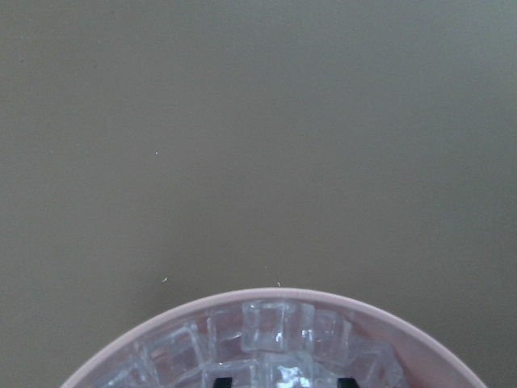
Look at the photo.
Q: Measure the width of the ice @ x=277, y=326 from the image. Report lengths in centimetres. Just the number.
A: 2.9
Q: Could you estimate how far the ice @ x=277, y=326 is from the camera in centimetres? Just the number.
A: 15.7
